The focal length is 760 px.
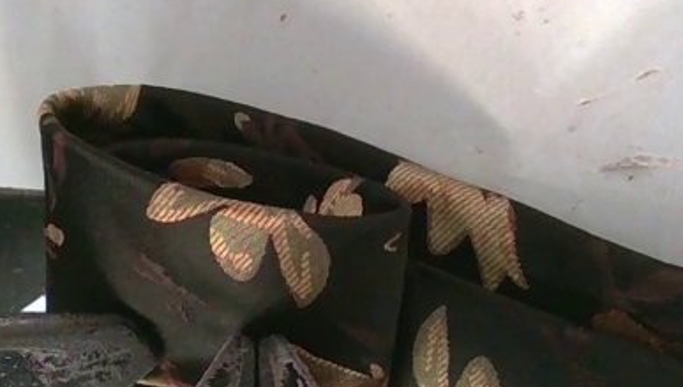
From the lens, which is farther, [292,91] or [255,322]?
[292,91]

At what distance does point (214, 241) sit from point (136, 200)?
0.017m

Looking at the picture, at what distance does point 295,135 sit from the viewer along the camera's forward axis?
6.22 inches

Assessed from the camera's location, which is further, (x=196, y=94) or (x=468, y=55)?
(x=196, y=94)

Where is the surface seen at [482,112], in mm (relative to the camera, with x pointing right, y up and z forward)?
(25, 14, 140)

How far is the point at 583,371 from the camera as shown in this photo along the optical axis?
0.124 m

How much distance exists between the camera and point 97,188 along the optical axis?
0.141 meters

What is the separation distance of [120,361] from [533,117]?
88 mm

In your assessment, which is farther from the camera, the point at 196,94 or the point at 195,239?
the point at 196,94

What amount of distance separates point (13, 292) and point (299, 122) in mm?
94

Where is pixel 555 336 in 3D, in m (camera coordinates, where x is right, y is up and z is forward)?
(0.034, -0.023, 0.126)

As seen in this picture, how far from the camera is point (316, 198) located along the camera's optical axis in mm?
146

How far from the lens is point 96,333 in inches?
5.45

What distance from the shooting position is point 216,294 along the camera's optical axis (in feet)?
0.452

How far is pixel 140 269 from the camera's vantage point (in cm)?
14.3

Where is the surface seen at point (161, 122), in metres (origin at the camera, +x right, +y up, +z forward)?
(-0.039, 0.015, 0.162)

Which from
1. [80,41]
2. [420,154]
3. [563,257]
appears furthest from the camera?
[80,41]

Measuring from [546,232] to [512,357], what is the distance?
0.071 ft

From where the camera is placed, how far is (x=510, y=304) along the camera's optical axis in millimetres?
131

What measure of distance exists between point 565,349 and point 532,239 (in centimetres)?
1.9

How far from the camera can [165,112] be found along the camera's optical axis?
162 mm

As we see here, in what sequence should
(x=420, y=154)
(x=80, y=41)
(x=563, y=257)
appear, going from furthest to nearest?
(x=80, y=41) → (x=420, y=154) → (x=563, y=257)

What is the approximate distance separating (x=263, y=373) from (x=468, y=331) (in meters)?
0.039
